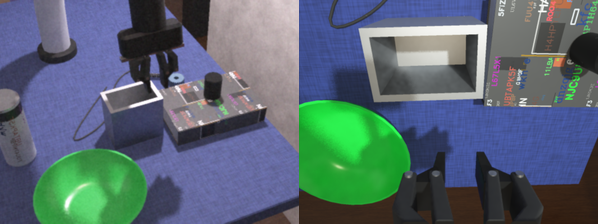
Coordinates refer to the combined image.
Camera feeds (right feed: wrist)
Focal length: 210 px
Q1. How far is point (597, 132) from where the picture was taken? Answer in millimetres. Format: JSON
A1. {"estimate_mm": 307}

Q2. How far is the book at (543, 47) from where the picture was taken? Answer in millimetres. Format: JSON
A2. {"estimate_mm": 210}

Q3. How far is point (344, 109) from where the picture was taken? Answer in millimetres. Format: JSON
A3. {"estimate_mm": 264}

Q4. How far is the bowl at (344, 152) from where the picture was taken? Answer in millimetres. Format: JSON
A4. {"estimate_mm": 305}

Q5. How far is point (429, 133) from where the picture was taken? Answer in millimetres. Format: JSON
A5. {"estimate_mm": 298}

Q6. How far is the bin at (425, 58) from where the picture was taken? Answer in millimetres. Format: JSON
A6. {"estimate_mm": 244}

